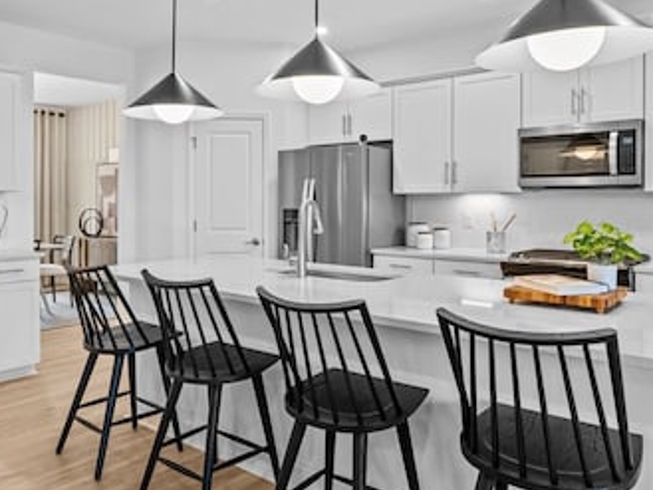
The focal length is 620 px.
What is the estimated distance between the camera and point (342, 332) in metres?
2.59

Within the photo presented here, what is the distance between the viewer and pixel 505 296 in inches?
99.4

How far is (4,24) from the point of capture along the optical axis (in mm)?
4702

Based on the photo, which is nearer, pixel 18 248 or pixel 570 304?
pixel 570 304

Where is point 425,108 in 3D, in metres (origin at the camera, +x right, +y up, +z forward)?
(0.81, 1.14, 5.10)

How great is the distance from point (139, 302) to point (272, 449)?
140 centimetres

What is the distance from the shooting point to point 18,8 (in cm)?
435

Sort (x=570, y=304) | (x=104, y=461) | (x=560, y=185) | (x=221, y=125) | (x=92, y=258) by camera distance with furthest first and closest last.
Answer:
(x=92, y=258) > (x=221, y=125) > (x=560, y=185) > (x=104, y=461) > (x=570, y=304)

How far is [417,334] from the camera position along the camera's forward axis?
234 centimetres

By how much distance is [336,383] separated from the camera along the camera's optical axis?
232cm

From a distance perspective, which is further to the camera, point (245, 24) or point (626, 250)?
point (245, 24)

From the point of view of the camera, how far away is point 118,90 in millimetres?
5970

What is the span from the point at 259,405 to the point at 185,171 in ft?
10.5

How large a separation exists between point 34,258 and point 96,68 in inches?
74.9

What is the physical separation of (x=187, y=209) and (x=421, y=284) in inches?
123

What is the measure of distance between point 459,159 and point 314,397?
10.7 feet

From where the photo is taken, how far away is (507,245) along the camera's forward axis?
501cm

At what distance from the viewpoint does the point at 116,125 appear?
8.05 meters

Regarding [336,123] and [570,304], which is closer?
[570,304]

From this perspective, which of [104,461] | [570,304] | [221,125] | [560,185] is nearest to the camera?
[570,304]

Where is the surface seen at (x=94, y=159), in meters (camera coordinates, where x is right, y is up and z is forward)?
(-3.24, 1.19, 8.43)

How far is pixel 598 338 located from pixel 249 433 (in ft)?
6.68

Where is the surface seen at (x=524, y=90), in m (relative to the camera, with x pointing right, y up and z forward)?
(1.44, 1.14, 4.56)
